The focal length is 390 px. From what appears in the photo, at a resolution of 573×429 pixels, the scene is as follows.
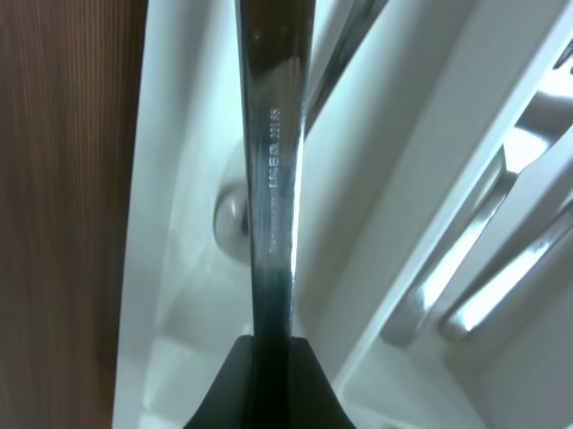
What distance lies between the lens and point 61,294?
28.2 centimetres

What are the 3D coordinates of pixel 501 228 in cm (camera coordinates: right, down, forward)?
(10.2, 0.7, 18.8)

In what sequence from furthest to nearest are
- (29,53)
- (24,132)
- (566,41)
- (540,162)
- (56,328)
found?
(56,328) → (24,132) → (29,53) → (540,162) → (566,41)

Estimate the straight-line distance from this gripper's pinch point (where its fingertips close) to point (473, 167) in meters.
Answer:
0.091

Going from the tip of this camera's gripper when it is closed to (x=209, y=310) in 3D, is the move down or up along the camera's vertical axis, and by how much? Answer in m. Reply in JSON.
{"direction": "down", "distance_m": 0.020}

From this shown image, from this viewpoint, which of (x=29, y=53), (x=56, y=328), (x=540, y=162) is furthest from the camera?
(x=56, y=328)

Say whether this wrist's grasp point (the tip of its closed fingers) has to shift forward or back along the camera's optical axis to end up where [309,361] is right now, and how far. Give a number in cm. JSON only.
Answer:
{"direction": "back", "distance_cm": 1.7}

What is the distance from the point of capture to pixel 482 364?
0.225m

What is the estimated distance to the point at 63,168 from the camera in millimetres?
222

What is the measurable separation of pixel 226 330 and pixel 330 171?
0.106 m

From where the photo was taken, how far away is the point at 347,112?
0.568 ft

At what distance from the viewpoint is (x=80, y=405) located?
363 mm

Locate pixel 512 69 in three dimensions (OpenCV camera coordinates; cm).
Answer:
(6.9, -4.4, 12.0)

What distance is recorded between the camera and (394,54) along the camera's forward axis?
0.158m

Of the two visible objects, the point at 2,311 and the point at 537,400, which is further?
the point at 2,311

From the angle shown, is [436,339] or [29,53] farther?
[436,339]

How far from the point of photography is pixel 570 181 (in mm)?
170

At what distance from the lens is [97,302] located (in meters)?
0.277

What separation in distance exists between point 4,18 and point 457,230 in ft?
0.816

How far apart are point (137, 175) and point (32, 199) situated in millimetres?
133

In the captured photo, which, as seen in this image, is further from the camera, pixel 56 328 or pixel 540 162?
pixel 56 328

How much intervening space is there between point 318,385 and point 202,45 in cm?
11.3

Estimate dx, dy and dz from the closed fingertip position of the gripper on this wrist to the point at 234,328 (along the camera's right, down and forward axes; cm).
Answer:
(-2.5, 3.0, 12.3)

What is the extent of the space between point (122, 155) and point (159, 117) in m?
0.080

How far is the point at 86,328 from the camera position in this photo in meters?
0.296

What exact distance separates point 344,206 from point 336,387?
0.092m

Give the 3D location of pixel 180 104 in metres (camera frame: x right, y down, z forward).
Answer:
(-0.039, -0.040, 0.140)
